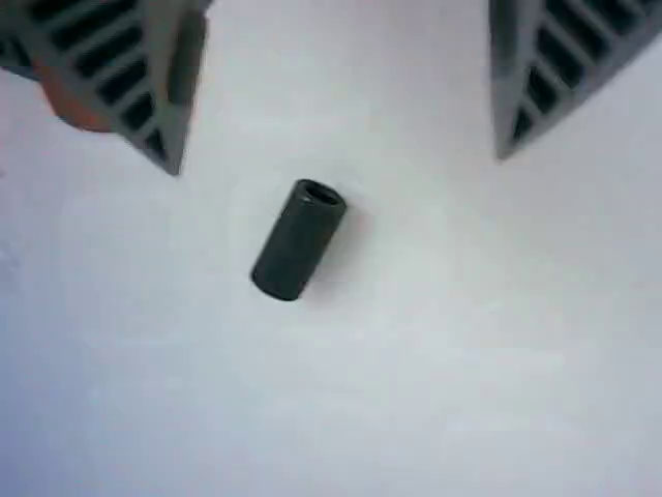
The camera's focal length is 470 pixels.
depth of pixel 42,299 (cm)	23.7
